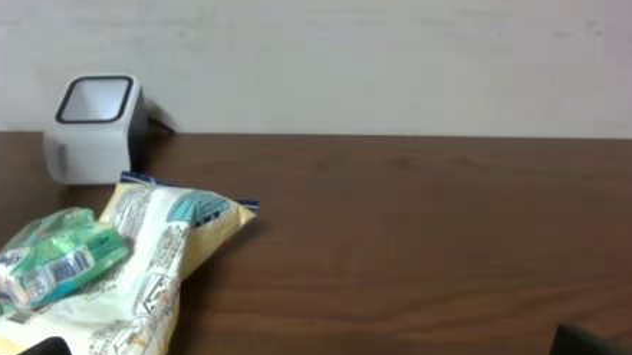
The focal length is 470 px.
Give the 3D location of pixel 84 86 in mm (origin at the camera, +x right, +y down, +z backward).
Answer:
(-261, -101, -521)

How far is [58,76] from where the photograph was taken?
1.921 ft

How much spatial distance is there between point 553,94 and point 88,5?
56.5cm

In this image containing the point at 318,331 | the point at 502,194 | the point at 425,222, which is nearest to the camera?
the point at 318,331

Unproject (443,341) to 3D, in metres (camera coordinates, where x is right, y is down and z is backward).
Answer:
(0.084, 0.109, -0.306)

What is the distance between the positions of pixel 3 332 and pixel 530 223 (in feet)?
1.360

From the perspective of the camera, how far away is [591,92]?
0.577m

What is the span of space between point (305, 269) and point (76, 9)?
0.423m

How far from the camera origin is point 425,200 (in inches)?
18.26

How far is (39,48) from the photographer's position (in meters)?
0.570

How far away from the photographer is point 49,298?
0.279 meters

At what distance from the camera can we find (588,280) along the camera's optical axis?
0.360 meters

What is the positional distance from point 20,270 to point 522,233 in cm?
38.9

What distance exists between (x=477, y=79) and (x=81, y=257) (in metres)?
0.476

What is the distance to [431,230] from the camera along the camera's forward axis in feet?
1.372

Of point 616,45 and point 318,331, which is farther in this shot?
point 616,45

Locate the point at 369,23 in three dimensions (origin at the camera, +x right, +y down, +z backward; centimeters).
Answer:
(6.1, -17.6, -54.7)

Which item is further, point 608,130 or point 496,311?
point 608,130

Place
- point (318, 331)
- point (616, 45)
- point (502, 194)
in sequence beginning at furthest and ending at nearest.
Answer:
point (616, 45) > point (502, 194) > point (318, 331)

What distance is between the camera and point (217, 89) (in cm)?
58.8

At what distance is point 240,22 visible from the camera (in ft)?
1.806

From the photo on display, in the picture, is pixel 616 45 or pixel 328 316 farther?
pixel 616 45

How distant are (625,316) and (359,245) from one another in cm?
19.9
